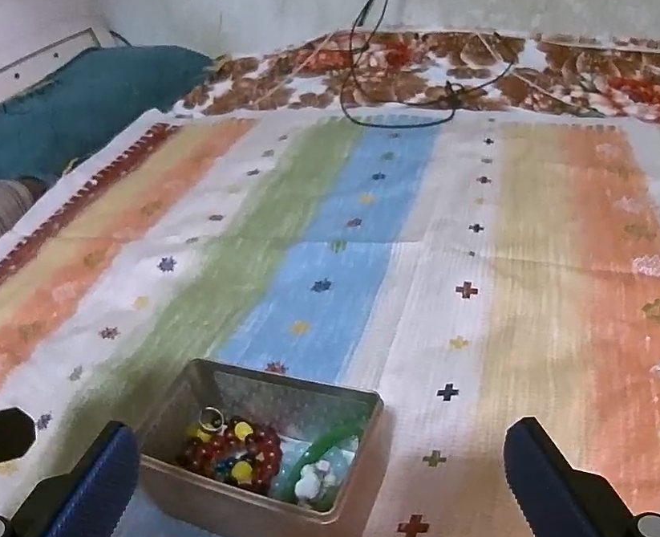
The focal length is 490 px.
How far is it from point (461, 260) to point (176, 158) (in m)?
0.571

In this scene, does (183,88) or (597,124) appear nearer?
(597,124)

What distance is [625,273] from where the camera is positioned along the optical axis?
425 millimetres

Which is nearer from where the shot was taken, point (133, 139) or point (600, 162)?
point (600, 162)

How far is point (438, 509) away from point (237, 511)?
0.123 meters

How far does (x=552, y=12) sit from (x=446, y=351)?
89.2 cm

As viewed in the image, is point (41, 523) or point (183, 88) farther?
point (183, 88)

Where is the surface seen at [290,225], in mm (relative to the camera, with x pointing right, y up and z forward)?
(-47, 51, 588)

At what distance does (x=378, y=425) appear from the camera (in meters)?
0.277

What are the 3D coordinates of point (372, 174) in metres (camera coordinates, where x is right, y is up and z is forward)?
(0.058, 0.128, 0.665)

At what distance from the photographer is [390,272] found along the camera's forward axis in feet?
1.589

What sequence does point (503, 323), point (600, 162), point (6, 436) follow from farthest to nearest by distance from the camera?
point (600, 162) > point (503, 323) > point (6, 436)

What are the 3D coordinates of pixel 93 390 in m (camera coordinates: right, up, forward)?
(-0.214, -0.107, 0.399)

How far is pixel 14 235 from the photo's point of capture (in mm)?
706

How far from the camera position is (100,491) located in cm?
8.6

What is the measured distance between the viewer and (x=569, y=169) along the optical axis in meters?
0.607

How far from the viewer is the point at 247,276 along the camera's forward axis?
518 millimetres

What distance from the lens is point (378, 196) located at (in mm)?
614

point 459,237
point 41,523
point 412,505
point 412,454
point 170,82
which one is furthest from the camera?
point 170,82

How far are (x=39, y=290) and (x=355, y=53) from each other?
84.7 centimetres

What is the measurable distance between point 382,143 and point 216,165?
0.265 metres

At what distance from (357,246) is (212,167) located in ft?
1.172

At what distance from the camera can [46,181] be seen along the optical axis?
2.586 ft
